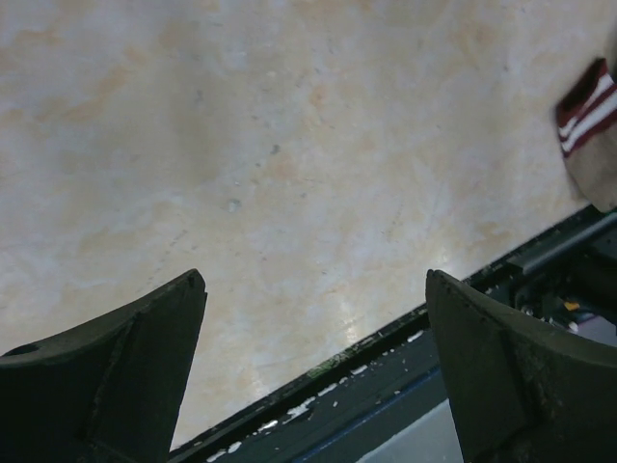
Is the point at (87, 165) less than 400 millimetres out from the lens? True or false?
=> true
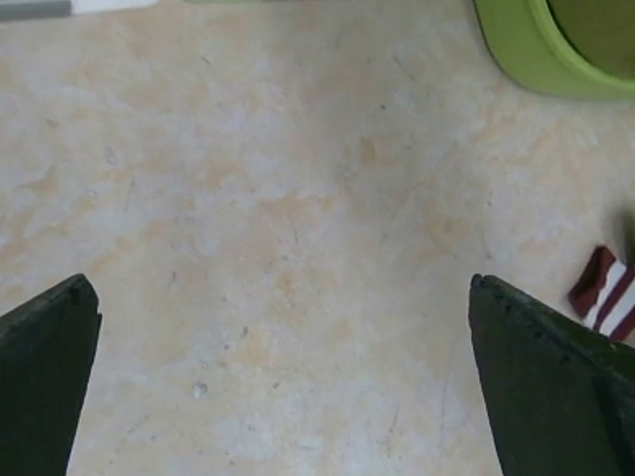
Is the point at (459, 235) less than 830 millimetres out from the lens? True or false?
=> true
